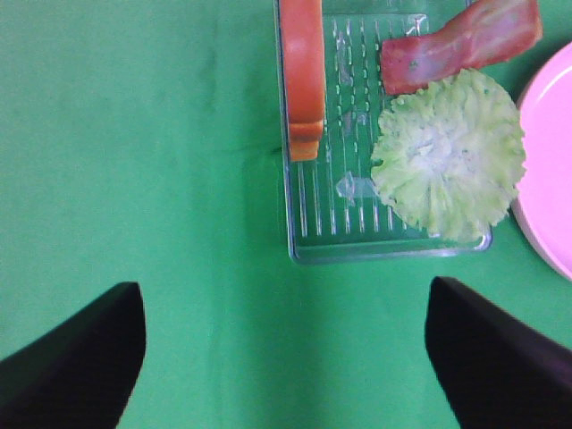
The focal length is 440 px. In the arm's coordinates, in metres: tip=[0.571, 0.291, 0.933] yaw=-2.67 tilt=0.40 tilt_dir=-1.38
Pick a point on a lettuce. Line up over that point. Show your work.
Lettuce: at (448, 155)
Going straight down, the gripper lands at: (245, 242)
Gap right in the image ≈ 0.143 m
Gap up in the image ≈ 0.065 m
Image right, in the arm's axes = (cos(yaw), sin(yaw)) = (cos(-2.67), sin(-2.67)) = (-0.891, -0.454)
Image up, in the arm's axes = (-sin(yaw), cos(yaw)) = (0.454, -0.891)
Move = gap right × image right + gap up × image up = 0.143 × (-0.891, -0.454) + 0.065 × (0.454, -0.891) = (-0.098, -0.123) m
Target = tip + move = (0.571, 0.291) + (-0.098, -0.123) = (0.473, 0.168) m
Length of the move = √((-0.098)² + (-0.123)²) = 0.157 m
Lined up before the move (within 0.02 m)? 0.157 ≥ 0.02, so no
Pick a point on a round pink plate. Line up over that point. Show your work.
Round pink plate: at (542, 205)
Going straight down, the gripper lands at: (245, 242)
Gap right in the image ≈ 0.229 m
Gap up in the image ≈ 0.031 m
Image right, in the arm's axes = (cos(yaw), sin(yaw)) = (cos(-2.67), sin(-2.67)) = (-0.891, -0.454)
Image up, in the arm's axes = (-sin(yaw), cos(yaw)) = (0.454, -0.891)
Move = gap right × image right + gap up × image up = 0.229 × (-0.891, -0.454) + 0.031 × (0.454, -0.891) = (-0.190, -0.132) m
Target = tip + move = (0.571, 0.291) + (-0.190, -0.132) = (0.381, 0.159) m
Length of the move = √((-0.190)² + (-0.132)²) = 0.231 m
Lined up before the move (within 0.02 m)? 0.231 ≥ 0.02, so no
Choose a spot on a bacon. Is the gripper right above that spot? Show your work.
Bacon: at (492, 31)
Going straight down, the gripper lands at: (245, 242)
Gap right in the image ≈ 0.150 m
Gap up in the image ≈ 0.140 m
Image right, in the arm's axes = (cos(yaw), sin(yaw)) = (cos(-2.67), sin(-2.67)) = (-0.891, -0.454)
Image up, in the arm's axes = (-sin(yaw), cos(yaw)) = (0.454, -0.891)
Move = gap right × image right + gap up × image up = 0.150 × (-0.891, -0.454) + 0.140 × (0.454, -0.891) = (-0.070, -0.193) m
Target = tip + move = (0.571, 0.291) + (-0.070, -0.193) = (0.501, 0.098) m
Length of the move = √((-0.070)² + (-0.193)²) = 0.205 m
Lined up (within 0.02 m)? 0.205 ≥ 0.02, so no
